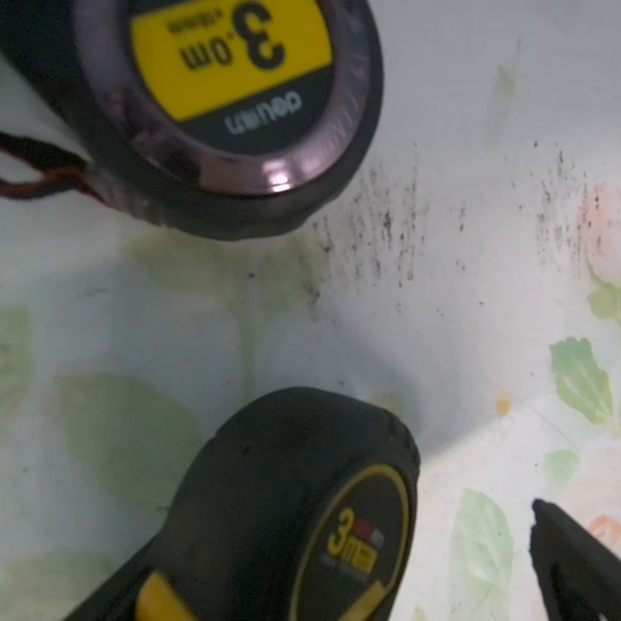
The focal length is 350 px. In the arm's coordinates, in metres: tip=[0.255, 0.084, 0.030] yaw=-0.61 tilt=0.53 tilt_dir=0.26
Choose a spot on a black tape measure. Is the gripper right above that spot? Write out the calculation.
Black tape measure: at (217, 102)
Spot straight below the gripper: (361, 521)
Offset right in the image ≈ -0.035 m
Offset up in the image ≈ 0.088 m
Image right, in the arm's axes = (cos(yaw), sin(yaw)) = (cos(-0.61), sin(-0.61)) = (0.820, -0.573)
Image up, in the arm's axes = (-sin(yaw), cos(yaw)) = (0.573, 0.820)
Move = offset right × image right + offset up × image up = -0.035 × (0.820, -0.573) + 0.088 × (0.573, 0.820) = (0.022, 0.092) m
Target = tip + move = (0.255, 0.084) + (0.022, 0.092) = (0.277, 0.176) m
Length of the move = √(0.022² + 0.092²) = 0.095 m
Lined up (within 0.02 m)? 0.095 ≥ 0.02, so no
